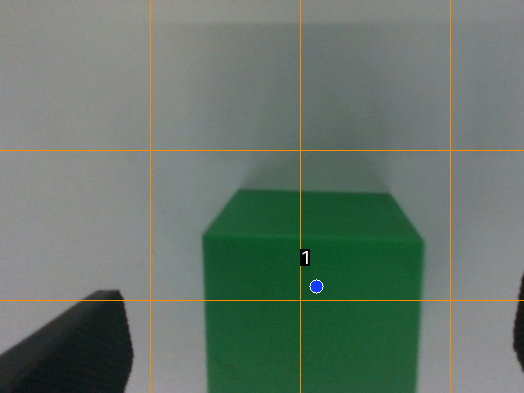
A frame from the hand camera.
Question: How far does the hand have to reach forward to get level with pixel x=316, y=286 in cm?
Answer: 0.9 cm

